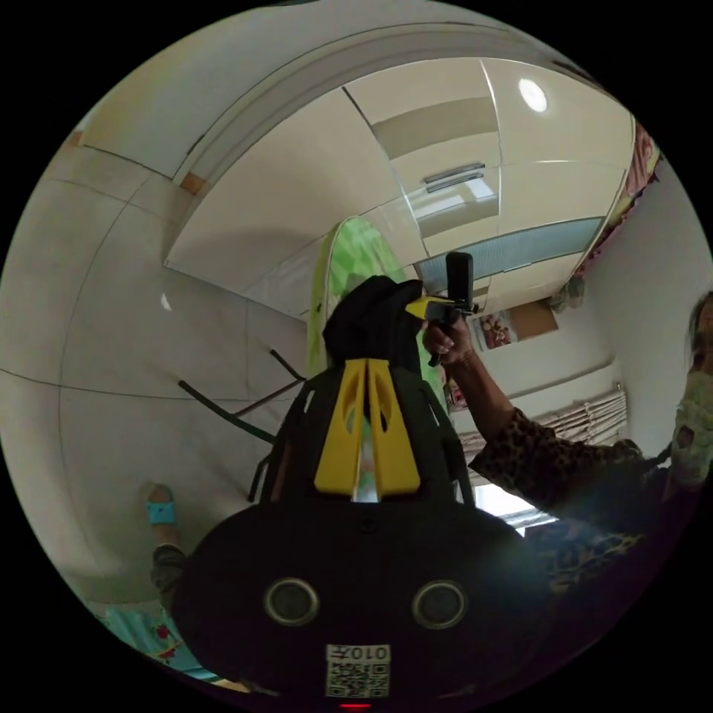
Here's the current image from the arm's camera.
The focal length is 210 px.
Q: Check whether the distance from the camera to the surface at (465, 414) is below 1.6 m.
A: nope
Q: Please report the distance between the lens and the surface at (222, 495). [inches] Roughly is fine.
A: I'd estimate 21 in.
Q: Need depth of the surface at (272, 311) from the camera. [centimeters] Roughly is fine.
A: Depth: 105 cm.
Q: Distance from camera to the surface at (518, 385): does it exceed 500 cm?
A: nope
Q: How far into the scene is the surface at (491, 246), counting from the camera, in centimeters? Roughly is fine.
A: Somewhere near 92 cm.
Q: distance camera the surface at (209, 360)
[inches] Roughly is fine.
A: Around 26 in.
